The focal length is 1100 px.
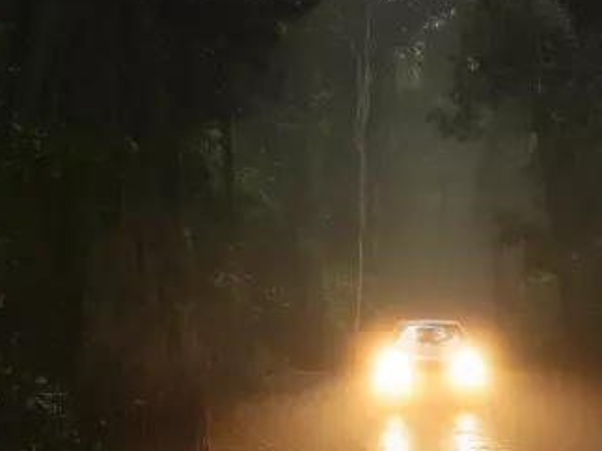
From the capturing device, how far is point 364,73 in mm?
45557

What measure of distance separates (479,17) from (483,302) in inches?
1715

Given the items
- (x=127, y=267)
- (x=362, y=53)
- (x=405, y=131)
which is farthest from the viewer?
(x=405, y=131)

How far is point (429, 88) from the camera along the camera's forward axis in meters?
60.1

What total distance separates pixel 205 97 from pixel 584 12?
8.04m

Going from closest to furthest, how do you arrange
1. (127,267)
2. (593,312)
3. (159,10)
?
(127,267) < (159,10) < (593,312)

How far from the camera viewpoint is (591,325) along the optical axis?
87.0 ft

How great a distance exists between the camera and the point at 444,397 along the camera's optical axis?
19733 mm

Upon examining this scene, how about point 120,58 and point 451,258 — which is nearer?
point 120,58

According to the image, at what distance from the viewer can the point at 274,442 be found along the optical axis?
16.5 meters

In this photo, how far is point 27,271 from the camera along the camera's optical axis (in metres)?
11.4

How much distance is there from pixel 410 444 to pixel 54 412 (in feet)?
26.1

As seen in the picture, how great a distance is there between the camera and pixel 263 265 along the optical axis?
109 feet

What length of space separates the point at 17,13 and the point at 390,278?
2282 inches

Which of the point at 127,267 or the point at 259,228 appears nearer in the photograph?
the point at 127,267

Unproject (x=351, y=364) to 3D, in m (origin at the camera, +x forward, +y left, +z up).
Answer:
(36.70, -1.69, -4.63)

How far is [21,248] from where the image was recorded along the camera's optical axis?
1034 cm

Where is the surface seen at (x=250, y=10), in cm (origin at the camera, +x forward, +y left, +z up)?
(1903, 85, 369)

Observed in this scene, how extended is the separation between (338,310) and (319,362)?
9497mm

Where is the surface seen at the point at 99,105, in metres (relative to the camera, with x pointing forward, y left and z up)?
(13.33, 2.36, 1.42)

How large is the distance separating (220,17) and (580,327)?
45.3 feet

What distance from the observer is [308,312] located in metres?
38.0

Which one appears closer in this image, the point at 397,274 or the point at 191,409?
the point at 191,409
